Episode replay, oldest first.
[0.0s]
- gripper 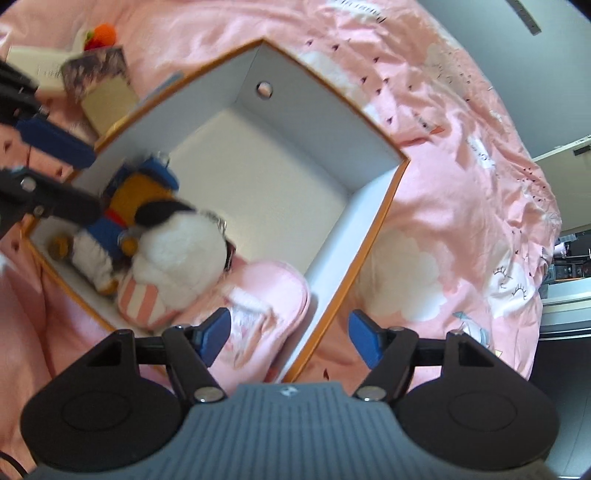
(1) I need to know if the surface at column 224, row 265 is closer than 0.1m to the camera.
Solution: Nope.
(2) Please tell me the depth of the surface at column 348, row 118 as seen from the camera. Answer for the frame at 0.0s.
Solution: Approximately 0.278m.
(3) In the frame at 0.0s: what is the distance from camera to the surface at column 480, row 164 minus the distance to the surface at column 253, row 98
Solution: Approximately 0.240m.
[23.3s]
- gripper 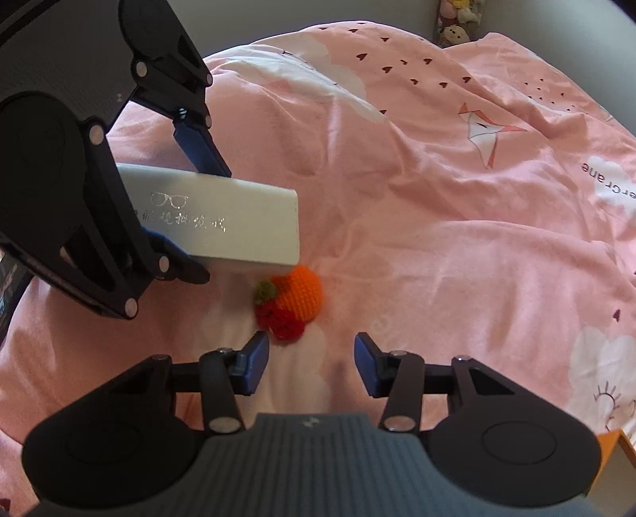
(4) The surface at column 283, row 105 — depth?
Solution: Approximately 0.216m.
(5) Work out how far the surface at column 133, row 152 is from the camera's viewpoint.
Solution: Approximately 0.156m.
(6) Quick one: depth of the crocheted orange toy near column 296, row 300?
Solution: Approximately 0.203m.
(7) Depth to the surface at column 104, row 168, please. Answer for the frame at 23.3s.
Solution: Approximately 0.073m.
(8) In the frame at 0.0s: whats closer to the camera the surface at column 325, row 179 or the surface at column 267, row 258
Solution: The surface at column 267, row 258.
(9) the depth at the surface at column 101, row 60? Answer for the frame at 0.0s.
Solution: Approximately 0.214m.
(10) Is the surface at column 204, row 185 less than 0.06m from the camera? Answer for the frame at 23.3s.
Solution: Nope.
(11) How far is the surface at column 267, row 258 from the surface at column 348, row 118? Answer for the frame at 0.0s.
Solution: Approximately 0.182m.
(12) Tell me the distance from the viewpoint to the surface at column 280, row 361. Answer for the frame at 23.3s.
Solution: Approximately 0.199m.
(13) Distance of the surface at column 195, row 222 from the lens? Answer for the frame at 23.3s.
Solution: Approximately 0.136m.
